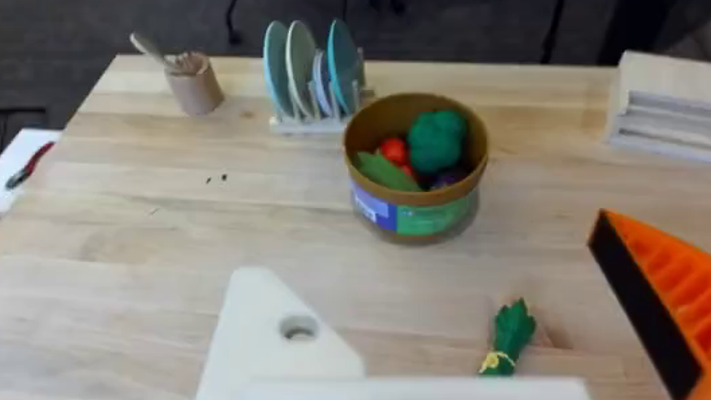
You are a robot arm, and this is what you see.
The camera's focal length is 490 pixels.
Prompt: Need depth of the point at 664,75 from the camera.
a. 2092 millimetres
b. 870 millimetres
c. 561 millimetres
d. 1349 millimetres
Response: c

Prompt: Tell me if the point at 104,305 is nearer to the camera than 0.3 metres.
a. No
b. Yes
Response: a

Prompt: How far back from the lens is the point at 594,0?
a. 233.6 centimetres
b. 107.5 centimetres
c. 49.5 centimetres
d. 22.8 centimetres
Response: a

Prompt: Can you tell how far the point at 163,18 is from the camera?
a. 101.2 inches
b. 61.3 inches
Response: a

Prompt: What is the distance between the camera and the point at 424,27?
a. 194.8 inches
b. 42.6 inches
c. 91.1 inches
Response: c

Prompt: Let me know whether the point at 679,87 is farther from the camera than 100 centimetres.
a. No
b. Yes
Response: a

